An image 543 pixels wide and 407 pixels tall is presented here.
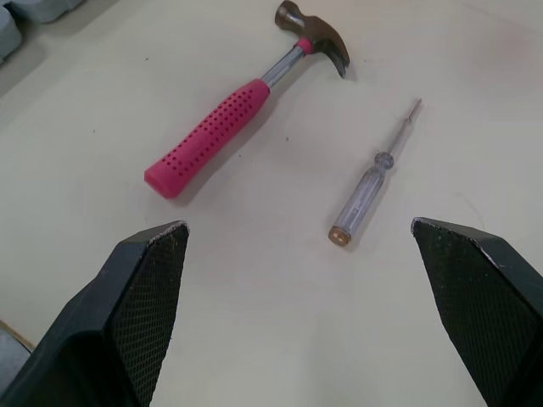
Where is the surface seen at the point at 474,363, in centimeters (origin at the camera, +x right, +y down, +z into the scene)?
(4.4, 3.5, 7.3)

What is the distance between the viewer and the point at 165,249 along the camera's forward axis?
0.082 m

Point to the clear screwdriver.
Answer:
(369,182)

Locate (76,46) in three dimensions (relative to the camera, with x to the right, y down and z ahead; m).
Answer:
(-0.141, -0.114, 0.237)

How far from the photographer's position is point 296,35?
0.253 m

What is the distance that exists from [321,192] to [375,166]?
40 mm

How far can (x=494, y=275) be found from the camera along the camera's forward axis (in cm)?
6.6

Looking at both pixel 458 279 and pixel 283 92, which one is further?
pixel 283 92

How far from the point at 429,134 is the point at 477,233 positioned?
0.172 m

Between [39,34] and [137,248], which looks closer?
[137,248]

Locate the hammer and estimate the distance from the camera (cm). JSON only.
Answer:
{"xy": [230, 123], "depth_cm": 21.2}

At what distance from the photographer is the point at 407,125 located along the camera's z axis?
0.231 m

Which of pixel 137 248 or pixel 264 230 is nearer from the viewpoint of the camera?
pixel 137 248

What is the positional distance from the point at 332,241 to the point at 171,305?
12.5 cm

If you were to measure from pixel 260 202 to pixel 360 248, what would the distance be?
6.5cm

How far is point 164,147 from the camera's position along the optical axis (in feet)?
0.696

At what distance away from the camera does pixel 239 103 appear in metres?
0.216

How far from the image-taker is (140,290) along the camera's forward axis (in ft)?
0.217

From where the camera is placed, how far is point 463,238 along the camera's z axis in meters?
0.077
